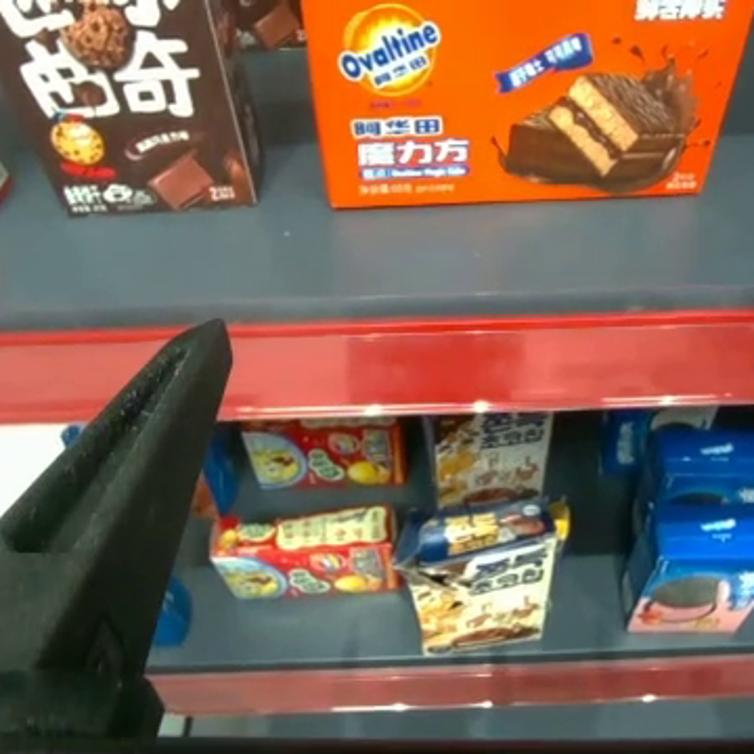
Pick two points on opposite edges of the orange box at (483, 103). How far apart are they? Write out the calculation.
Real size ≈ 17.0 cm
Edge pixels: (315, 103), (725, 103)
Apparent size = 725 − 315 = 410 px
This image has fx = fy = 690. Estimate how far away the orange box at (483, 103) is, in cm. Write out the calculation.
Depth = focal length × real size / apparent size = 690 × 17.0 / 410 = 28.6 cm
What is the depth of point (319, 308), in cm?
27.7
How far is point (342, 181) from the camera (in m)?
0.304
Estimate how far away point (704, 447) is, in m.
0.568
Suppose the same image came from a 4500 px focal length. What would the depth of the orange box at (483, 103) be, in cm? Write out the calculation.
Depth = focal length × real size / apparent size = 4500 × 17.0 / 410 = 186.6 cm
